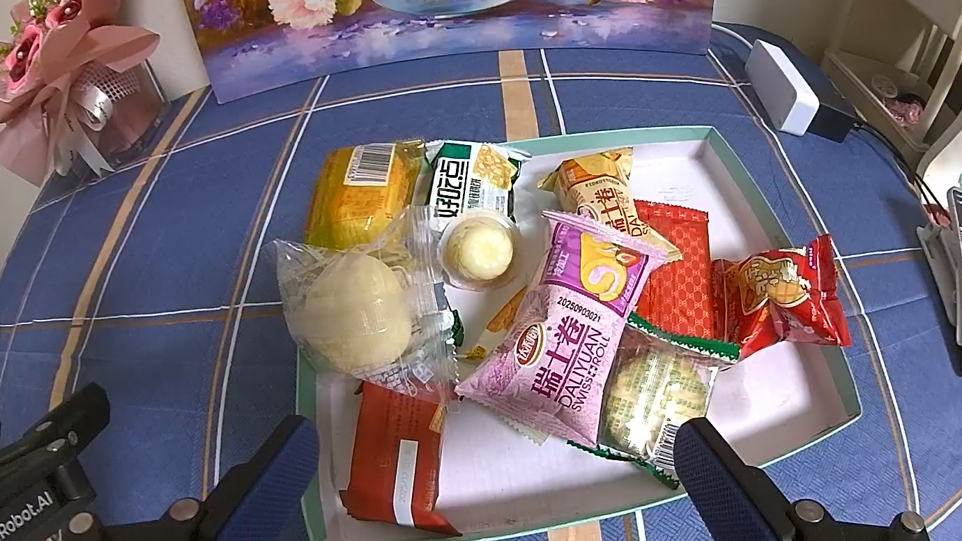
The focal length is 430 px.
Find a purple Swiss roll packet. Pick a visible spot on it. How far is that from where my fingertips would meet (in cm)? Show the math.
Where the fingertips would meet: at (495, 410), depth ≈ 12.9 cm
Purple Swiss roll packet: at (568, 332), depth ≈ 17.3 cm
Ahead = object depth − fingertip depth = 17.3 − 12.9 = 4.4 cm
Right of the fingertips ≈ 3.0 cm
Down from the fingertips ≈ -2.0 cm
Distance = √(ahead² + right² + down²) = √(4.4² + 3.0² + (-2.0)²) = 5.7 cm
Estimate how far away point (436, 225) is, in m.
0.245
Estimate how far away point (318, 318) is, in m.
0.178
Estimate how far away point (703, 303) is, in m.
0.224
